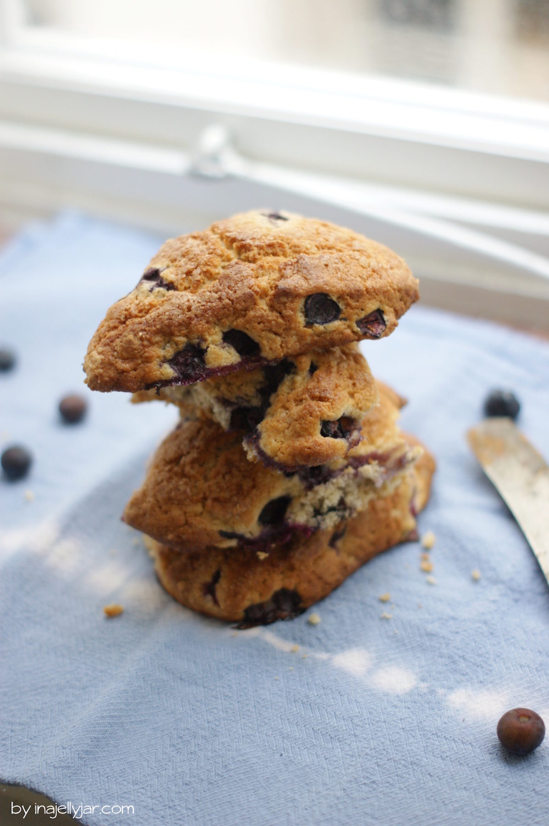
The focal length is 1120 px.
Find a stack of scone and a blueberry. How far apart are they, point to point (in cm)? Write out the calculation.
Stack of scone: pixel (266, 413), depth ≈ 29.5 cm
Blueberry: pixel (273, 609), depth ≈ 32.3 cm
Gap in the image plane ≈ 5.7 cm
Depth gap = 32.3 - 29.5 = 2.8 cm
Straight-line distance = sqrt(gap in the image plane^2 + depth gap^2) = sqrt(5.7^2 + 2.8^2) = 6.4 cm
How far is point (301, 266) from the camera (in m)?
0.288
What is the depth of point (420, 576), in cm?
33.4
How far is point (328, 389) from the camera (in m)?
0.288
